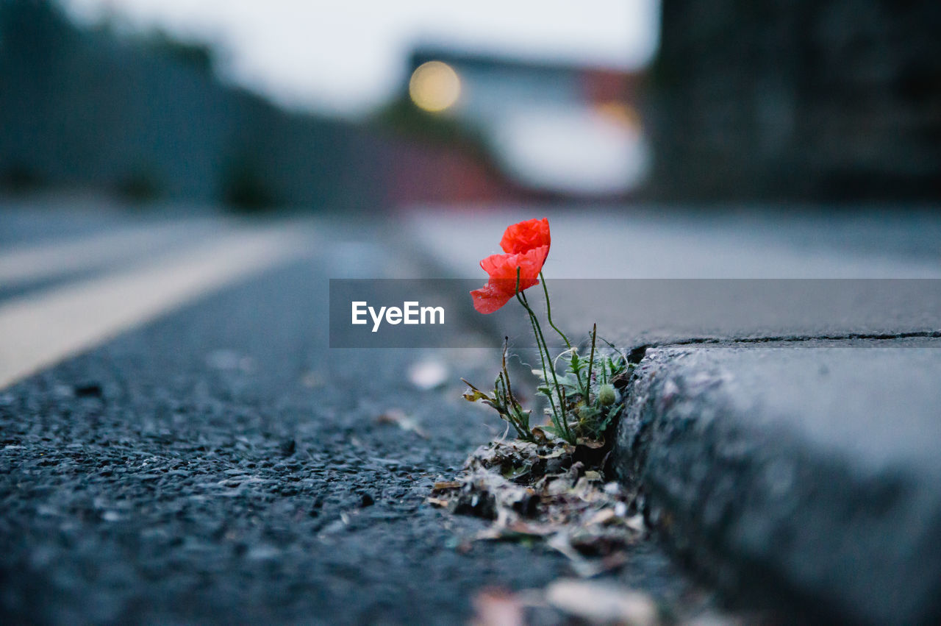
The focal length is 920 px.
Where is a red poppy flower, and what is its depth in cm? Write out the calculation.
Pixel: (507, 276)
Endpoints: (473, 305), (548, 246)
Size in pixels = √((548 - 473)² + (305 - 246)²) = 95 px
Actual size ≈ 4.7 cm
Depth = focal length × actual size / size in pixels = 920 × 4.7 / 95 = 45.5 cm
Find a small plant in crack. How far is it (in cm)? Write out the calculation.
Pixel: (558, 385)
Endpoints: (503, 235), (582, 440)
Size in pixels = √((582 - 503)² + (440 - 235)²) = 220 px
Actual size ≈ 11.4 cm
Depth = focal length × actual size / size in pixels = 920 × 11.4 / 220 = 47.7 cm
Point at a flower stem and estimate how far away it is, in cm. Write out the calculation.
Pixel: (551, 367)
Endpoints: (517, 268), (570, 443)
Size in pixels = √((570 - 517)² + (443 - 268)²) = 183 px
Actual size ≈ 9.6 cm
Depth = focal length × actual size / size in pixels = 920 × 9.6 / 183 = 48.3 cm
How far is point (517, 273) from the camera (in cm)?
44.5
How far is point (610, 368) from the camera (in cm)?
49.0
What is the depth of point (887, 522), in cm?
31.1
